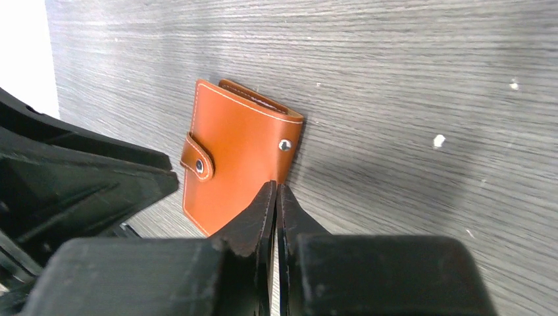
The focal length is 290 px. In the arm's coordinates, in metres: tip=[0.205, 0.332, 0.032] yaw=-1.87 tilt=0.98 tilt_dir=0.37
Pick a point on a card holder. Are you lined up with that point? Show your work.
Card holder: at (241, 143)
Going straight down, the gripper lands at: (297, 184)
Error right in the image ≈ -0.027 m
Error up in the image ≈ 0.023 m
Image right, in the arm's axes = (cos(yaw), sin(yaw)) = (cos(-1.87), sin(-1.87)) = (-0.295, -0.956)
Image up, in the arm's axes = (-sin(yaw), cos(yaw)) = (0.956, -0.295)
Move = error right · image right + error up · image up = -0.027 · (-0.295, -0.956) + 0.023 · (0.956, -0.295) = (0.030, 0.019) m
Target = tip + move = (0.205, 0.332) + (0.030, 0.019) = (0.235, 0.351) m
Length of the move = √(0.030² + 0.019²) = 0.036 m
Lined up (within 0.02 m)? 0.036 ≥ 0.02, so no
